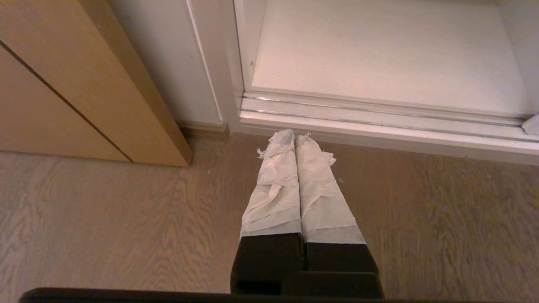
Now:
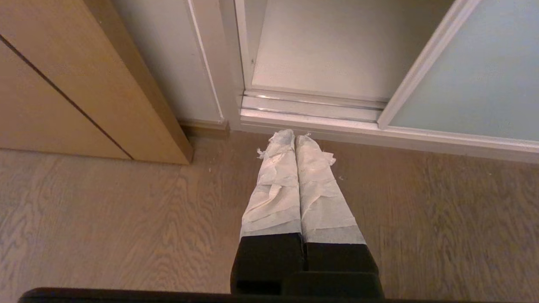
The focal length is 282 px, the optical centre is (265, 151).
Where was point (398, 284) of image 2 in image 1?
[399, 287]
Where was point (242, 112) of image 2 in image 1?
[242, 114]
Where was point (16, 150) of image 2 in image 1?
[15, 152]
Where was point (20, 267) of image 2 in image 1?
[18, 270]
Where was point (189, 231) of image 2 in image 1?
[188, 234]
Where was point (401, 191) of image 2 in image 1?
[401, 194]
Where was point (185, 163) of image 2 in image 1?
[184, 165]
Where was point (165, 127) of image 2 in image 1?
[164, 129]
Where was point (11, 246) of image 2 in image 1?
[9, 249]
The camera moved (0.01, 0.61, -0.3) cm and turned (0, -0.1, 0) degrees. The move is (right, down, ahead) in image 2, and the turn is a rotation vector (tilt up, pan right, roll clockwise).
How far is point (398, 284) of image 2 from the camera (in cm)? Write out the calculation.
Same point in image 1: (399, 287)
Lens distortion: small
Without the rotation = (399, 287) rotated by (0, 0.1, 0) degrees = (400, 287)
Disparity in y = 287 - 284 = 3 px, too small to triangulate
Depth by eye ≈ 63.7 cm
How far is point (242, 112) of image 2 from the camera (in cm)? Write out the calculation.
Same point in image 1: (242, 114)
Lens distortion: small
Without the rotation = (242, 114) rotated by (0, 0.1, 0) degrees = (242, 114)
Disparity in y = 114 - 112 = 2 px, too small to triangulate
Depth by eye ≈ 75.7 cm
